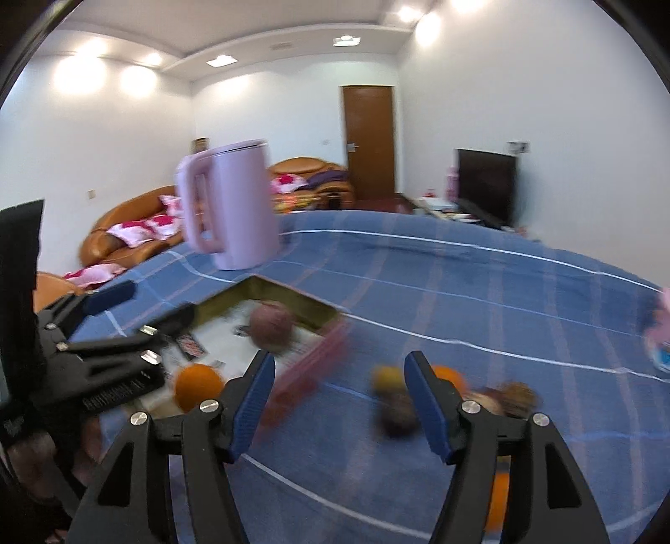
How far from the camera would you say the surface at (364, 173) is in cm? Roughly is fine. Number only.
397
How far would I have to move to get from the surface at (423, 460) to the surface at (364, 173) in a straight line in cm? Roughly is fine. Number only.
435
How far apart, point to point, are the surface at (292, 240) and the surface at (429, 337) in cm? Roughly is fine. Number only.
33
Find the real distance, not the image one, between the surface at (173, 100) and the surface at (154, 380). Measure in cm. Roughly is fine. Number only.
464
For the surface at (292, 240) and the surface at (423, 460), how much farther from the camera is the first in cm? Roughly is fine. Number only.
34
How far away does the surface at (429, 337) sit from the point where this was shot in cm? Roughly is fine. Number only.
25
